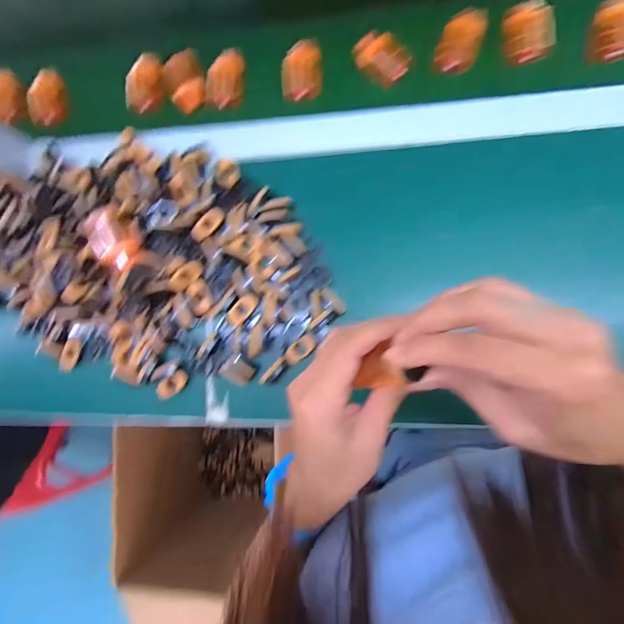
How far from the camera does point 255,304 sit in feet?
1.196

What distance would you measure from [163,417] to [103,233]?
0.206 m

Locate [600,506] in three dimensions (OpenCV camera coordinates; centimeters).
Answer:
(14.3, 9.6, 17.0)

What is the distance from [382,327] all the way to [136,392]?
1.002ft

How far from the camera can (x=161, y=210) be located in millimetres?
376

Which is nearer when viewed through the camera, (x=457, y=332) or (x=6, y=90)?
(x=457, y=332)

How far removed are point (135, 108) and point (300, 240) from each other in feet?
0.899

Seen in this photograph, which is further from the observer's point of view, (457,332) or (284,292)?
(284,292)

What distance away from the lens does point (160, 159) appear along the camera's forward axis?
408 millimetres

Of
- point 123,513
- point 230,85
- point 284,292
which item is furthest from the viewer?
point 123,513

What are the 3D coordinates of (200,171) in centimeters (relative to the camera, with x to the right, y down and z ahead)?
(-12.6, -15.8, 38.7)

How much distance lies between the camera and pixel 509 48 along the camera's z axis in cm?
36.6

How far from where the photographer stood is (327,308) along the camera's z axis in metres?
0.353

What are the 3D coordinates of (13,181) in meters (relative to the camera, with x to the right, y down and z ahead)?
(-0.368, -0.160, 0.422)

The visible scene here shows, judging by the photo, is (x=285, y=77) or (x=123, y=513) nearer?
(x=285, y=77)

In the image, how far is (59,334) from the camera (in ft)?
1.293

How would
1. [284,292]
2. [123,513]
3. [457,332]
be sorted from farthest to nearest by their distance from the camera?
1. [123,513]
2. [284,292]
3. [457,332]

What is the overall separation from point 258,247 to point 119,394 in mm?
223

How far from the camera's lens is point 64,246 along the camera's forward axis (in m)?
0.378

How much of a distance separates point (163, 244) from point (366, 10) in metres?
0.706

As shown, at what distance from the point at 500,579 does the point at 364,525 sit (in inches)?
3.16

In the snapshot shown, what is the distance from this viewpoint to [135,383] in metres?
0.375

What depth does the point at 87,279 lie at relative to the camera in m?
0.366
